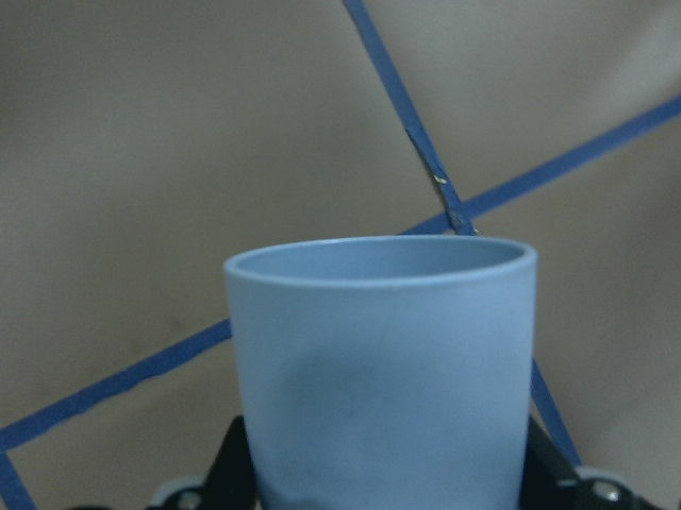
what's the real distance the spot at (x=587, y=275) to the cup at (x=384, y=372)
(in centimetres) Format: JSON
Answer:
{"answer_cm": 20.9}
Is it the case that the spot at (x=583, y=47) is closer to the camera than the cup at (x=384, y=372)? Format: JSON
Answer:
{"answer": false}
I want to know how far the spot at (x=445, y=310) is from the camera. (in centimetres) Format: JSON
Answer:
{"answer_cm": 12.4}
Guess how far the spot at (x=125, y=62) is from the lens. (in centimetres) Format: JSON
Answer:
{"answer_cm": 23.1}
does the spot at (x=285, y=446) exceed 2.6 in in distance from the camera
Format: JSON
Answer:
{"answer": true}
